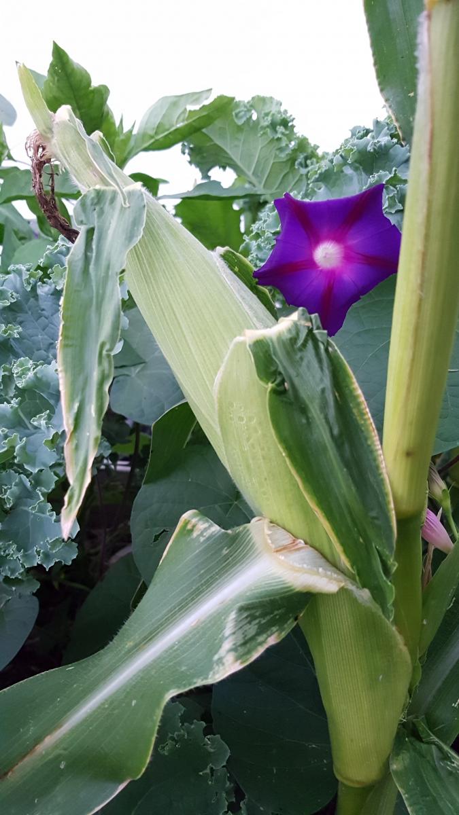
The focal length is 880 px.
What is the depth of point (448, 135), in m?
0.257
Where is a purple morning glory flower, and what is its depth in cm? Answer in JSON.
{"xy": [331, 252], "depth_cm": 42.3}
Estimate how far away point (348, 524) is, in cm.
30.7
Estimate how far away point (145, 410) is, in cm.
49.4
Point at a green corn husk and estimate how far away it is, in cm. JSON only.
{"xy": [269, 483], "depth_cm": 33.1}
